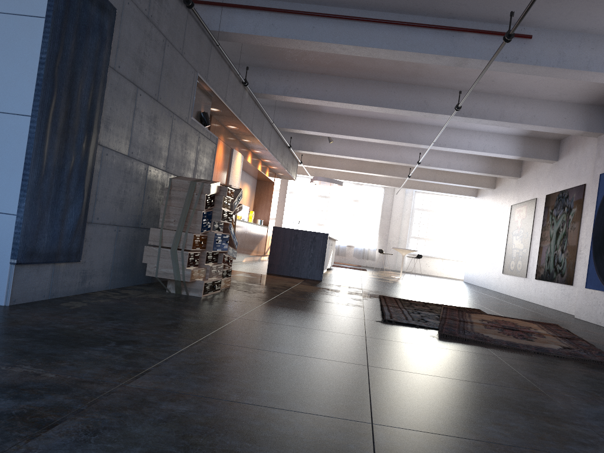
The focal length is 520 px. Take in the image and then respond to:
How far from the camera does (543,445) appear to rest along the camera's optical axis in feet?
7.36

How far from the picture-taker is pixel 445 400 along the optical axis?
8.99 ft

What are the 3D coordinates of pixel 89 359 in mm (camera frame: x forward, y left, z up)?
(2605, 1168, -606)

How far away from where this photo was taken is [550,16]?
661cm

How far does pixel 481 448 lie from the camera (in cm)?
209

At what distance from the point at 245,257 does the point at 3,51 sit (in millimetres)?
10273

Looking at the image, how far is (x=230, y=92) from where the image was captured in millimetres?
8435

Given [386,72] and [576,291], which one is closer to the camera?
[386,72]

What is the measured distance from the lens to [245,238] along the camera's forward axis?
43.4 ft

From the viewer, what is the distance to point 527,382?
3469 mm

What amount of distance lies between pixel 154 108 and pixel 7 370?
3.95 m

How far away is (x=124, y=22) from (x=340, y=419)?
4.17m

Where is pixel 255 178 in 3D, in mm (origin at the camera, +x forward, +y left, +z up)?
(15822, 2096, 1802)

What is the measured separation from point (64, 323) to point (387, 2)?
559cm

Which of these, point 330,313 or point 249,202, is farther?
point 249,202

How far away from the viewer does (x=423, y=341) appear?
4.58 metres

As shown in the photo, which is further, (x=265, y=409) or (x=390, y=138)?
(x=390, y=138)

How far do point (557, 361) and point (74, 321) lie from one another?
384 centimetres

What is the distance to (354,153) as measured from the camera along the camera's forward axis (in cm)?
1579

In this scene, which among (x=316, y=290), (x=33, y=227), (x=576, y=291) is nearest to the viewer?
(x=33, y=227)

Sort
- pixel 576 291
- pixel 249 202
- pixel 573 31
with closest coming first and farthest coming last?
pixel 573 31 → pixel 576 291 → pixel 249 202

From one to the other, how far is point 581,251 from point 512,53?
5203mm

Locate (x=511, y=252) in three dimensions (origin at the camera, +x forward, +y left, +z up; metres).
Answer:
(15.29, -5.49, -0.42)
